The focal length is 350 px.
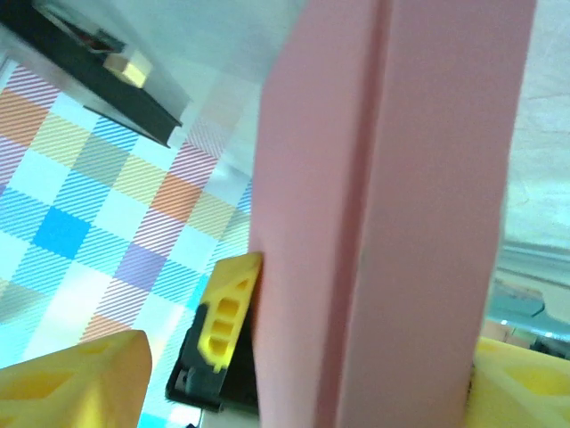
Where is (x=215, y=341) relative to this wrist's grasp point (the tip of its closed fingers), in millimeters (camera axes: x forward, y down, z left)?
(95, 33, 37)

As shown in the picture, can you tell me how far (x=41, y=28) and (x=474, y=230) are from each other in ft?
1.256

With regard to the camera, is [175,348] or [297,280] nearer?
[297,280]

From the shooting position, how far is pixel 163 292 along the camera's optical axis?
2.624ft

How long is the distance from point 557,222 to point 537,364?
0.714 ft

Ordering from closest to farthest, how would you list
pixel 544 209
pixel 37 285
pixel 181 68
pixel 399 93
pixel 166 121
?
pixel 399 93
pixel 544 209
pixel 181 68
pixel 166 121
pixel 37 285

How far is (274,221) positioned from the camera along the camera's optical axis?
15.7 centimetres

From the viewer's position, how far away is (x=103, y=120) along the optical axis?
2.443 feet

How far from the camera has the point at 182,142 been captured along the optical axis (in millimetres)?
788

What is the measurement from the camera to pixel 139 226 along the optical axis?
77.7 cm

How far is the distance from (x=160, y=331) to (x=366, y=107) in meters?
0.846

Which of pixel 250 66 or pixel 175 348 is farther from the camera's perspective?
pixel 175 348

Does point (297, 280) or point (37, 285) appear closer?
point (297, 280)

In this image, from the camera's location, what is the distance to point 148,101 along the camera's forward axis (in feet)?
1.551

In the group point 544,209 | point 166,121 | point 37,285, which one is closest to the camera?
point 544,209

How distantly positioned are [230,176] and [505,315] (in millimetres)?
602

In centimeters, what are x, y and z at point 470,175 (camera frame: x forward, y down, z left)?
(6.2, -0.7, -3.4)

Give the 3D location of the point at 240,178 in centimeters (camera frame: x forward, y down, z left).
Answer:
(83.2, -8.6, 9.5)

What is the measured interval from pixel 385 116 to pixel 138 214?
78.9cm

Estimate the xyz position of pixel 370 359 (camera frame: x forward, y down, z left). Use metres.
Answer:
(0.066, 0.028, -0.017)

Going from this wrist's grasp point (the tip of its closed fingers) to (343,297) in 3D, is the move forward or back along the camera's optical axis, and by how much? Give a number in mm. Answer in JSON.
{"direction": "back", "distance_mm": 25}

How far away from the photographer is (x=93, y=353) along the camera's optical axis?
0.077 m

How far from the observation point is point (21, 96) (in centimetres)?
70.1

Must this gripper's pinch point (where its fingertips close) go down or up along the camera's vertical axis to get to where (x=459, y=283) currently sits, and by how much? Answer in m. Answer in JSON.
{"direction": "up", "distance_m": 0.022}

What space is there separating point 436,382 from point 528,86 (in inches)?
4.86

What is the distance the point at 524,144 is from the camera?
0.170 metres

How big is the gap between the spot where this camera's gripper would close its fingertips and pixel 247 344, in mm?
145
